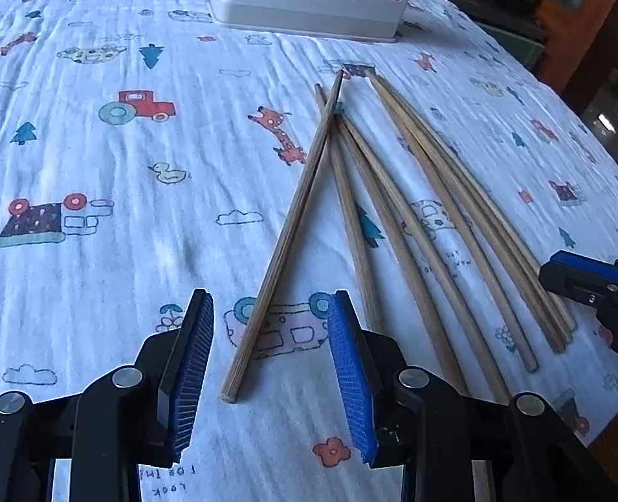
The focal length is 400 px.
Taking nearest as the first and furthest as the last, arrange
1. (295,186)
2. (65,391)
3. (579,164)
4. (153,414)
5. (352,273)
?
(153,414), (65,391), (352,273), (295,186), (579,164)

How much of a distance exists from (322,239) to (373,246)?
0.090 feet

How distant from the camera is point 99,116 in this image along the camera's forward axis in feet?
0.644

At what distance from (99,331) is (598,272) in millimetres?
250

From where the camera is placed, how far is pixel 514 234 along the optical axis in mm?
233

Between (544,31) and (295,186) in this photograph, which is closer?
(295,186)

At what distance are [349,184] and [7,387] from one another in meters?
0.194

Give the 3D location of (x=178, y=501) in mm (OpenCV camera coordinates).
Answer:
(-41, 87, 112)

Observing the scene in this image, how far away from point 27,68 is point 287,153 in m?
0.193

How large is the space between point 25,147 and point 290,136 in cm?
15.4

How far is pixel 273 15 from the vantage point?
0.302 m

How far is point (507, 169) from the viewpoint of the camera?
28.3 cm

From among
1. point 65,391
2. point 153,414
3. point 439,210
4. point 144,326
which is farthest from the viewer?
point 439,210

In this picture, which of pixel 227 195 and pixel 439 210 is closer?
pixel 227 195

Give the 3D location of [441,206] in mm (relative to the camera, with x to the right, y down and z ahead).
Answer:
(81, -26, 232)

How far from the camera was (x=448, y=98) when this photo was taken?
32.1cm

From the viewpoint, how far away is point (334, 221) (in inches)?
7.96

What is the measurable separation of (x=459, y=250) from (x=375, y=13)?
0.832ft

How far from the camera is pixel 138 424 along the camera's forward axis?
0.064m

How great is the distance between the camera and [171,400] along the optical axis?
0.068m

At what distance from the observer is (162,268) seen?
0.523 ft

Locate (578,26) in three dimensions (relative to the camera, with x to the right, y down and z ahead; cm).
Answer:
(80.2, -60.2, 81.7)
